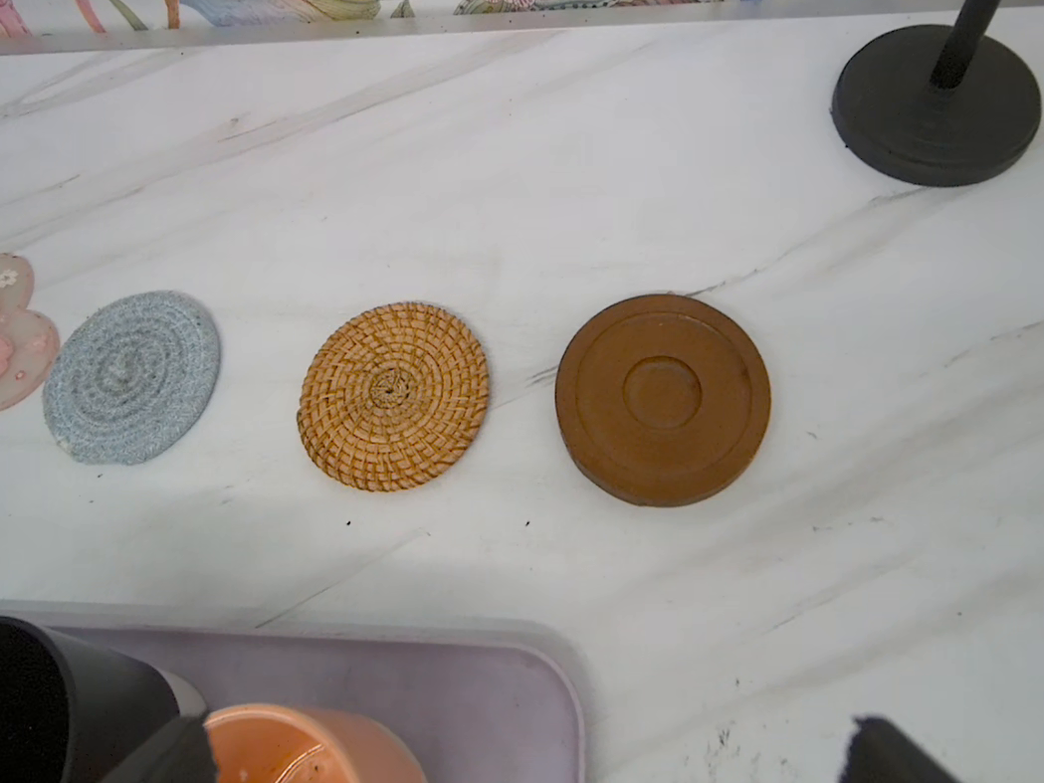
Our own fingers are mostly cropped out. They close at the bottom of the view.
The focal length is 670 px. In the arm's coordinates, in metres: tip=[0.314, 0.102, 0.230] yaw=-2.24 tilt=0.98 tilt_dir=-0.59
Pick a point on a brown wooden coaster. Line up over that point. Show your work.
Brown wooden coaster: at (659, 377)
Spot straight below the gripper: (592, 781)
Gap right in the picture: about 0.043 m
Gap up in the picture: about 0.173 m
Picture right, in the arm's axes = (cos(yaw), sin(yaw)) = (cos(-2.24), sin(-2.24)) = (-0.620, -0.784)
Picture up, in the arm's axes = (-sin(yaw), cos(yaw)) = (0.784, -0.620)
Move = gap right * picture right + gap up * picture up = 0.043 * (-0.620, -0.784) + 0.173 * (0.784, -0.620) = (0.109, -0.141) m
Goal = tip + move = (0.314, 0.102) + (0.109, -0.141) = (0.423, -0.039) m
Distance to move = sqrt(0.109^2 + (-0.141)^2) = 0.178 m
Lined up before moving (within 0.02 m)? 0.178 >= 0.02, so no
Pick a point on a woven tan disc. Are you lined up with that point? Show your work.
Woven tan disc: at (393, 402)
Spot straight below the gripper: (592, 781)
Gap right in the picture: about -0.101 m
Gap up in the picture: about 0.169 m
Picture right, in the arm's axes = (cos(yaw), sin(yaw)) = (cos(-2.24), sin(-2.24)) = (-0.620, -0.784)
Picture up, in the arm's axes = (-sin(yaw), cos(yaw)) = (0.784, -0.620)
Move = gap right * picture right + gap up * picture up = -0.101 * (-0.620, -0.784) + 0.169 * (0.784, -0.620) = (0.195, -0.026) m
Goal = tip + move = (0.314, 0.102) + (0.195, -0.026) = (0.509, 0.076) m
Distance to move = sqrt(0.195^2 + (-0.026)^2) = 0.197 m
Lined up (within 0.02 m)? 0.197 >= 0.02, so no
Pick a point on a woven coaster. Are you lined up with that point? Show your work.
Woven coaster: at (134, 373)
Spot straight below the gripper: (592, 781)
Gap right in the picture: about -0.259 m
Gap up in the picture: about 0.194 m
Picture right, in the arm's axes = (cos(yaw), sin(yaw)) = (cos(-2.24), sin(-2.24)) = (-0.620, -0.784)
Picture up, in the arm's axes = (-sin(yaw), cos(yaw)) = (0.784, -0.620)
Move = gap right * picture right + gap up * picture up = -0.259 * (-0.620, -0.784) + 0.194 * (0.784, -0.620) = (0.313, 0.083) m
Goal = tip + move = (0.314, 0.102) + (0.313, 0.083) = (0.627, 0.185) m
Distance to move = sqrt(0.313^2 + 0.083^2) = 0.324 m
Lined up (within 0.02 m)? 0.324 >= 0.02, so no
